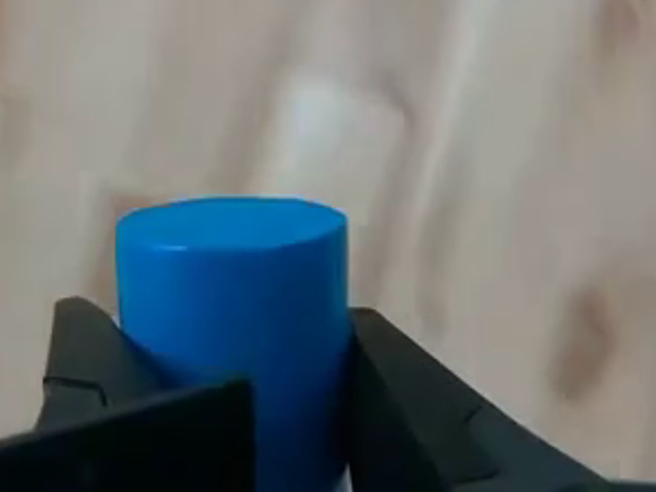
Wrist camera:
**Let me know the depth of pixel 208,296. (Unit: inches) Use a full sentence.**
Looking through the camera, pixel 208,296 is about 3.2 in away.

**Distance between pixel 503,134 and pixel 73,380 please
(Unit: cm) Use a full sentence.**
The direct distance between pixel 503,134 and pixel 73,380 works out to 18.5 cm.

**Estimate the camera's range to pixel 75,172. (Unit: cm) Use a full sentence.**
Seen from the camera, pixel 75,172 lies at a depth of 21.5 cm.

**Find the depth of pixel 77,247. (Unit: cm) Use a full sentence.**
The distance between the lens and pixel 77,247 is 21.5 cm.

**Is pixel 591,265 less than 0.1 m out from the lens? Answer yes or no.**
no

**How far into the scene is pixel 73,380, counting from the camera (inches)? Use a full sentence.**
The camera sees pixel 73,380 at a depth of 3.0 in.

